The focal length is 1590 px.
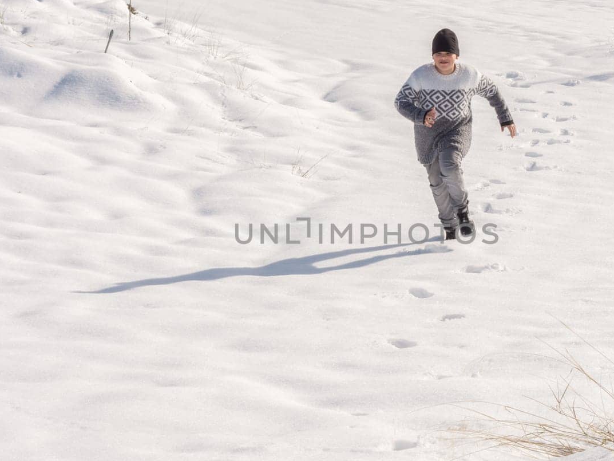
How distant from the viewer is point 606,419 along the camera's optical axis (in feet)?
16.6

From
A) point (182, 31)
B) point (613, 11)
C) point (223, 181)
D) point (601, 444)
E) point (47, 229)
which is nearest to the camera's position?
point (601, 444)

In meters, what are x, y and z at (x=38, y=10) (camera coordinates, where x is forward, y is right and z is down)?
(16.61, -2.78, -2.28)

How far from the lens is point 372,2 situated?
2301 centimetres

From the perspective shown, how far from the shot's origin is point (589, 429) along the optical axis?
194 inches

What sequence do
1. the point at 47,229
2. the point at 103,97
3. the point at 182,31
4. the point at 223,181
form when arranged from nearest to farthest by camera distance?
1. the point at 47,229
2. the point at 223,181
3. the point at 103,97
4. the point at 182,31

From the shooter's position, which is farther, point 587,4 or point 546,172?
point 587,4

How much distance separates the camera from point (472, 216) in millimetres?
10506

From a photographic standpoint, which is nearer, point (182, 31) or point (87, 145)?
point (87, 145)

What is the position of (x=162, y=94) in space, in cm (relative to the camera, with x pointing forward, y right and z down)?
(1394, -126, -119)

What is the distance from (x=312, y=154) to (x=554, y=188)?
226cm

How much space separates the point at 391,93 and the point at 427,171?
606 cm

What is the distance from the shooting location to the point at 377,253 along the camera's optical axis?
371 inches

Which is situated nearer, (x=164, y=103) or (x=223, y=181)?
(x=223, y=181)

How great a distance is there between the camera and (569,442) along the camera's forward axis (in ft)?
15.8

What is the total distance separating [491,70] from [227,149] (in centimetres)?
594

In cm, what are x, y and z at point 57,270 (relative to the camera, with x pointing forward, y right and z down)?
(812, -127, 20)

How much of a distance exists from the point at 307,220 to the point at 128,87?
375 centimetres

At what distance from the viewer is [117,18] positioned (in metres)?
17.2

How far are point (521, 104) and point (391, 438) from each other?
1069cm

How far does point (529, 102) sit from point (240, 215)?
602 centimetres

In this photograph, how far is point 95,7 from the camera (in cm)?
1783

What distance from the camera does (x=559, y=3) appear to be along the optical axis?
82.6ft
